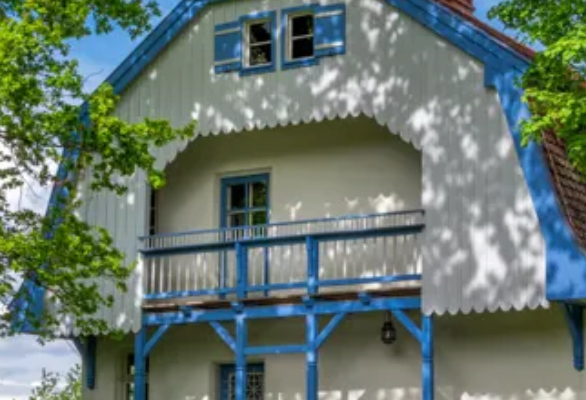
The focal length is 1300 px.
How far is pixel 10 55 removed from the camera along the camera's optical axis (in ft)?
51.5

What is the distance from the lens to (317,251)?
1872 cm

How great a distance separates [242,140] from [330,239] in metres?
2.94

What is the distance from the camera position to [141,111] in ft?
68.1

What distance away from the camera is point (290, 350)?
18.5 m

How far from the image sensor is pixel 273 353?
19108 millimetres

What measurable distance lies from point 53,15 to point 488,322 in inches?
286

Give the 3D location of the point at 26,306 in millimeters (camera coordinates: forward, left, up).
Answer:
(20767, 4296, -1712)

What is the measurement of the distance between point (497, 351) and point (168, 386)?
5.70m

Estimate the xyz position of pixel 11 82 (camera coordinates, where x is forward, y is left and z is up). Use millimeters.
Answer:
(15507, 3358, 1404)

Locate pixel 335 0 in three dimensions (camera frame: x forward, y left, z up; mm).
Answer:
(19306, -618, 2908)

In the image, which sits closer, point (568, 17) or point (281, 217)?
point (568, 17)

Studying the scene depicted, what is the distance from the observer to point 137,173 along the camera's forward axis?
20.5 m

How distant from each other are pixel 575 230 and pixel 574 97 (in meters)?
2.40

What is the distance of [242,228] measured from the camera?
19368 mm

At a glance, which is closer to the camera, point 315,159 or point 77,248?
point 77,248

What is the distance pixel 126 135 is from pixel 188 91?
10.9 feet

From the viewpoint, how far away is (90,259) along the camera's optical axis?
16957 millimetres

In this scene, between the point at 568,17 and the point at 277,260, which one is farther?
the point at 277,260

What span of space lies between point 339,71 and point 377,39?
73 cm

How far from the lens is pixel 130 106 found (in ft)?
68.6
